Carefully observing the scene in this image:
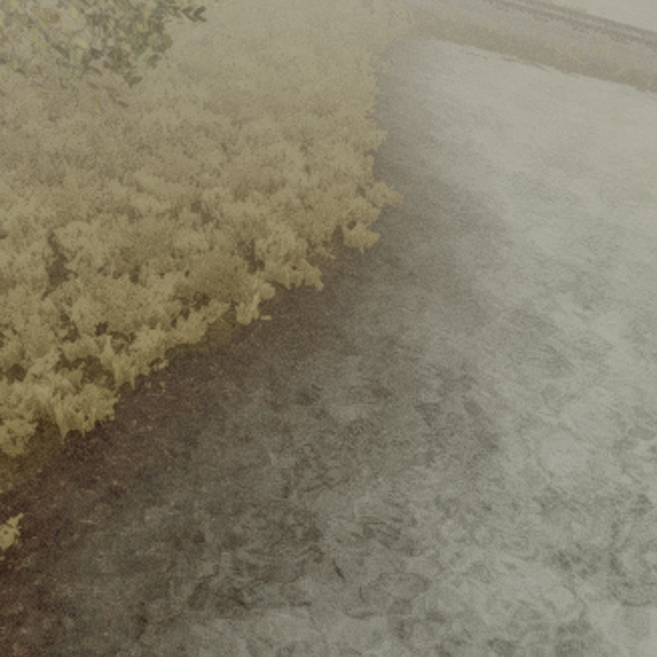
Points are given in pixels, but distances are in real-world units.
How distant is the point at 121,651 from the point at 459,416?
419 cm

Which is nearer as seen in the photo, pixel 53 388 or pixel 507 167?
pixel 53 388

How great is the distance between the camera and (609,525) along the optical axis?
6.76m

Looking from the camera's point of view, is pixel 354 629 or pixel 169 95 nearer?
pixel 354 629

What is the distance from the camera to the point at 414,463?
23.2 ft

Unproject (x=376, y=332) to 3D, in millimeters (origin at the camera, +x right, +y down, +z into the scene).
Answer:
(696, 52, 8610)

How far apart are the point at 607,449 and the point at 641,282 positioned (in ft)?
14.5

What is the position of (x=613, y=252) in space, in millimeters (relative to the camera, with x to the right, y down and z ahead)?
(5389, -1438, 11388)

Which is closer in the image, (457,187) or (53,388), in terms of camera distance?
(53,388)

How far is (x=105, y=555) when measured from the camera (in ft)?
19.5

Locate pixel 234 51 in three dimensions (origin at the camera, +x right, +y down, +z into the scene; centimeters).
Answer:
(-188, -587, 1401)

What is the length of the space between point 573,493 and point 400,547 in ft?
7.28

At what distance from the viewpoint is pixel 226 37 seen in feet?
50.8

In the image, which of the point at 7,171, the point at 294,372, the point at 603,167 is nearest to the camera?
the point at 294,372

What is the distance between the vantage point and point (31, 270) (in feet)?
26.5

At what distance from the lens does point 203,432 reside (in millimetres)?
7047

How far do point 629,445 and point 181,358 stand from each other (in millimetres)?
5591

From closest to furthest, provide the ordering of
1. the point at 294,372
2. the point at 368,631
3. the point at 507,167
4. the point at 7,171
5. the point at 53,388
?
1. the point at 368,631
2. the point at 53,388
3. the point at 294,372
4. the point at 7,171
5. the point at 507,167

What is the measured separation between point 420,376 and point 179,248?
3625mm

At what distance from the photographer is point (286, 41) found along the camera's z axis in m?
14.9

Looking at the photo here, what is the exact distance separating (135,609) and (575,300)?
757 cm

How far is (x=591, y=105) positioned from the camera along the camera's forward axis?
1793 cm

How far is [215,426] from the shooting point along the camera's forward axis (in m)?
7.12
